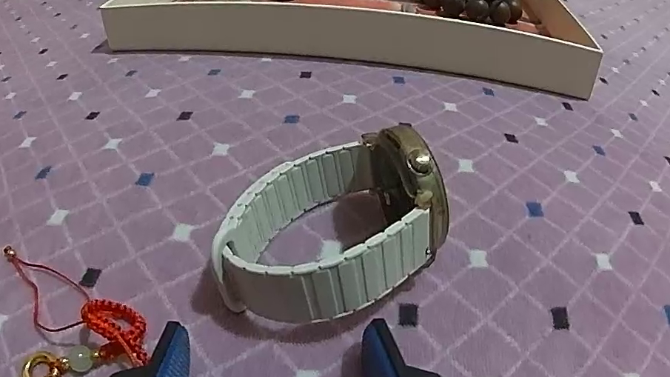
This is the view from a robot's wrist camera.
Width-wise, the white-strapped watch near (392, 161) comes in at 7.1 cm.
